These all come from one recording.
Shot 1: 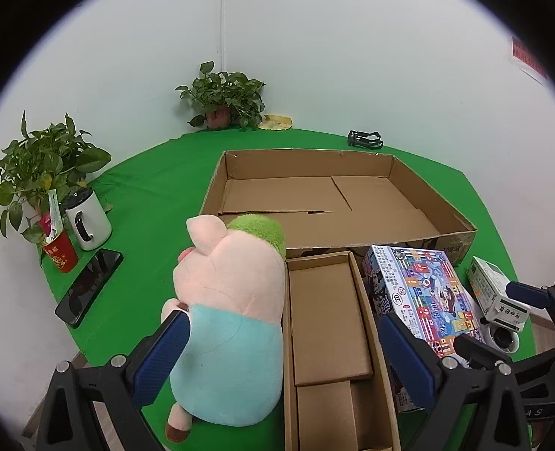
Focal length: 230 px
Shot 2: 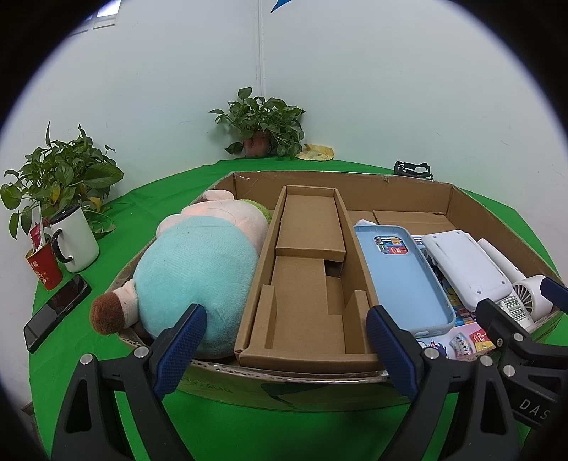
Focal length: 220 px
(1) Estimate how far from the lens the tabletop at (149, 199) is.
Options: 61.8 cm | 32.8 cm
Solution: 61.8 cm
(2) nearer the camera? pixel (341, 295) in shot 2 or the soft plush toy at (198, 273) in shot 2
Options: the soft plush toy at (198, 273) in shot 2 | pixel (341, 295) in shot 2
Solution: the soft plush toy at (198, 273) in shot 2
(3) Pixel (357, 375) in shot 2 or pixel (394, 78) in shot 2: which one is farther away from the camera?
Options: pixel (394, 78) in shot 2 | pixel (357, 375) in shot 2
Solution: pixel (394, 78) in shot 2
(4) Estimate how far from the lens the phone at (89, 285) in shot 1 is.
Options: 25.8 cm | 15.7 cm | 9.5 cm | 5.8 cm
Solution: 25.8 cm
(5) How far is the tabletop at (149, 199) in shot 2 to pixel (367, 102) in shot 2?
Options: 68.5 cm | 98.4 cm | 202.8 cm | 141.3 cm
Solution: 98.4 cm
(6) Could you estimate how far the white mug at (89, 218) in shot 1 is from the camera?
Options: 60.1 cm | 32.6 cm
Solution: 32.6 cm
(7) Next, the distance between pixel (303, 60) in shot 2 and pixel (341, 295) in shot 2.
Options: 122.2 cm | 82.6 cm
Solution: 122.2 cm
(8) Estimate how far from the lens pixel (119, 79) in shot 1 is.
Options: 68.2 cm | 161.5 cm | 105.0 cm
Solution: 68.2 cm
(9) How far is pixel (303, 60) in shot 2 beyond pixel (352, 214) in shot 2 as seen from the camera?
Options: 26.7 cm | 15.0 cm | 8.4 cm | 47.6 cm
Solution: 47.6 cm
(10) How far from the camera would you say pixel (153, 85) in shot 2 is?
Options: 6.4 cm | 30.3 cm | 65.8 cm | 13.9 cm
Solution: 65.8 cm
